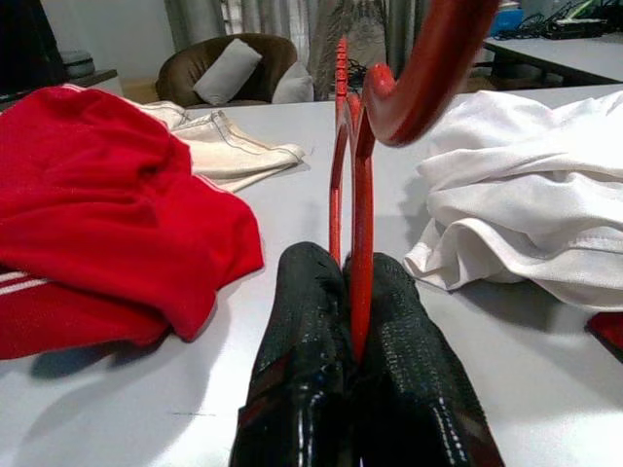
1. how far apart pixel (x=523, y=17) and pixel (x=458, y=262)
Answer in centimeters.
142.1 cm.
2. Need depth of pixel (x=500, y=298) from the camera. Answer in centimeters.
25.4 cm.
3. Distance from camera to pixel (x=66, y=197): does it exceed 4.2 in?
Yes.
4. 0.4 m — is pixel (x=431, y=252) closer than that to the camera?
Yes.
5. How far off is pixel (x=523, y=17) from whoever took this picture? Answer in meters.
1.304 m.
